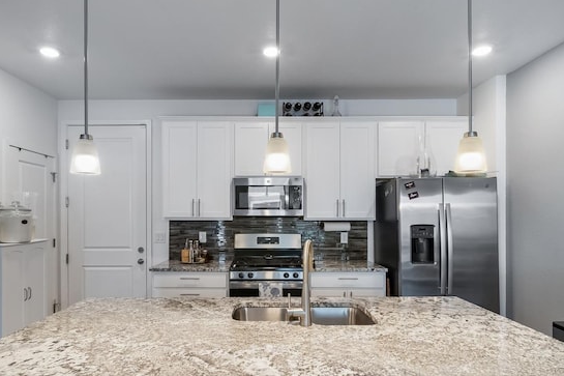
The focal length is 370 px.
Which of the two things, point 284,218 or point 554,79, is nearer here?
point 554,79

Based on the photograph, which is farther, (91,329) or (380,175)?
(380,175)

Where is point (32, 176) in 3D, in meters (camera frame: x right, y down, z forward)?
(-2.43, -0.11, 3.61)

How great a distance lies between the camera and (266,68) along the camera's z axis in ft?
10.7

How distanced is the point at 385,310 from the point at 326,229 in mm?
2047

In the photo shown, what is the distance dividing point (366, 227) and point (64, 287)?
10.9 ft

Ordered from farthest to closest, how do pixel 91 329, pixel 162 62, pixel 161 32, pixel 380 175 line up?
pixel 380 175 → pixel 162 62 → pixel 161 32 → pixel 91 329

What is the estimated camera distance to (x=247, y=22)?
8.10 feet

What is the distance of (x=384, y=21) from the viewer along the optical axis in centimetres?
248

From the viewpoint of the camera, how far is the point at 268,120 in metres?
3.78

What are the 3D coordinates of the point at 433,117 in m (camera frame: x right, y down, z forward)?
(1.52, -0.70, 3.81)

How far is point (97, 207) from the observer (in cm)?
402

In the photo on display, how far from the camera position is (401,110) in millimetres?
4183

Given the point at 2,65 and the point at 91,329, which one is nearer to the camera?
the point at 91,329

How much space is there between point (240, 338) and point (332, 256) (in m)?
2.69

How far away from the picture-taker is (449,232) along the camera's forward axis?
322 cm

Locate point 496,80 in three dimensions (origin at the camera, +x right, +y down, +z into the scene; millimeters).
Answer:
(1958, -981, 3493)

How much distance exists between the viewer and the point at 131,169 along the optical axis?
4.07 meters

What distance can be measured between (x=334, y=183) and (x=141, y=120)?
87.1 inches

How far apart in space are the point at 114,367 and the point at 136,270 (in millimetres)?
3064

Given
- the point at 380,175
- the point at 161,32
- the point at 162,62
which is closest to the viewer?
the point at 161,32

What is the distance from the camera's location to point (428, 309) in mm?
1881

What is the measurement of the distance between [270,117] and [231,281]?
1650 millimetres
